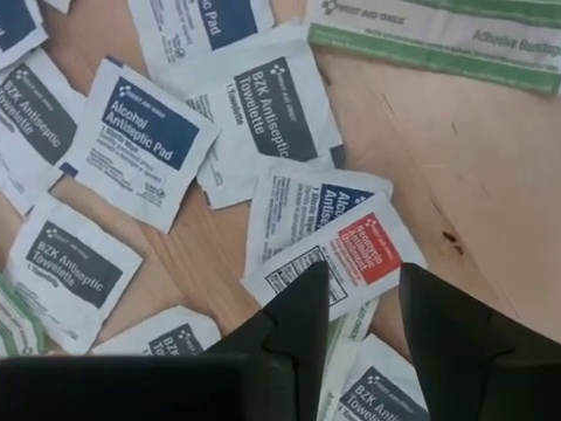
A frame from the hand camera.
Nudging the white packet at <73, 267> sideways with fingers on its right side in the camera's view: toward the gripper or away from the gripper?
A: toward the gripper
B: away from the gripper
B
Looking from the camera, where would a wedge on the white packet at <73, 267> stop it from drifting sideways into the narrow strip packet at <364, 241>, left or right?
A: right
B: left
A
